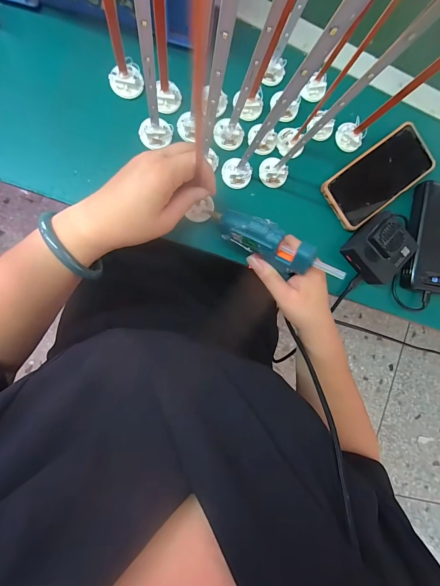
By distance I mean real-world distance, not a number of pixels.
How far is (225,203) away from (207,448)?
287 millimetres

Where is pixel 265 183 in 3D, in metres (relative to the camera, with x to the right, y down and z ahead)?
(0.061, -0.149, 0.377)

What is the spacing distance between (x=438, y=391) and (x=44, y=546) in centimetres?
160.4

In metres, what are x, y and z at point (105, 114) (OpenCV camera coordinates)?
(-0.140, -0.219, 0.343)

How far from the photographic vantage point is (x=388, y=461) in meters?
1.261

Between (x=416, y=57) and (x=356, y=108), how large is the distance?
0.566 m

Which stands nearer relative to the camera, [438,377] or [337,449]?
[337,449]

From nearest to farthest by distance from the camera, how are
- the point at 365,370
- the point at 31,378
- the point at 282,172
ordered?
the point at 31,378, the point at 282,172, the point at 365,370

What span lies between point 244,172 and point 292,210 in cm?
8.4

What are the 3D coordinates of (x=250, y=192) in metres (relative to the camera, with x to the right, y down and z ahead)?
(0.041, -0.136, 0.377)

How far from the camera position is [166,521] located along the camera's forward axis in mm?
163

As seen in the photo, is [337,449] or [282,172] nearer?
[337,449]

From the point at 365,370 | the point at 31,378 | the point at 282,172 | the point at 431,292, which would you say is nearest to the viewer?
the point at 31,378

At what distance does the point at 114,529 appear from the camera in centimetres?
15.2

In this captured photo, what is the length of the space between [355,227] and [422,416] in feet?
4.300

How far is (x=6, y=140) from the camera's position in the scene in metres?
0.332

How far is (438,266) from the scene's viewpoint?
15.76 inches

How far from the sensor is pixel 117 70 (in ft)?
1.067

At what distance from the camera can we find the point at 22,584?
124 millimetres

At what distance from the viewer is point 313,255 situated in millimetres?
289

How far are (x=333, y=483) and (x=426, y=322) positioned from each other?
0.332m

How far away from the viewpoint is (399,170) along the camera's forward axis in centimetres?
39.5

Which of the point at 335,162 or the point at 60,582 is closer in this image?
the point at 60,582
